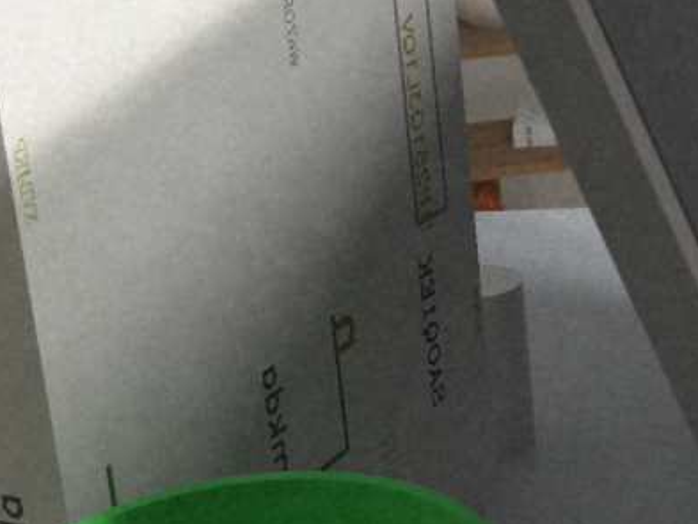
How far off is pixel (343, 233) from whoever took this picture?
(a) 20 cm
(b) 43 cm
(b) 43 cm
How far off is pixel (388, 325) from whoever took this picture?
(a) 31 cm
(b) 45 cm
(b) 45 cm
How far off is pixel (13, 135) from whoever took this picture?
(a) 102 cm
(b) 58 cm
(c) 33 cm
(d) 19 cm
(c) 33 cm
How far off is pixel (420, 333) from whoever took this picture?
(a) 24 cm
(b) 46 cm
(b) 46 cm
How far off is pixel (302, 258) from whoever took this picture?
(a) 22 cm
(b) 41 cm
(b) 41 cm
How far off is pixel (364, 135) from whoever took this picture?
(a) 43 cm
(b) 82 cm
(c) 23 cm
(a) 43 cm
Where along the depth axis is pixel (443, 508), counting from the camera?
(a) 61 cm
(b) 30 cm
(b) 30 cm
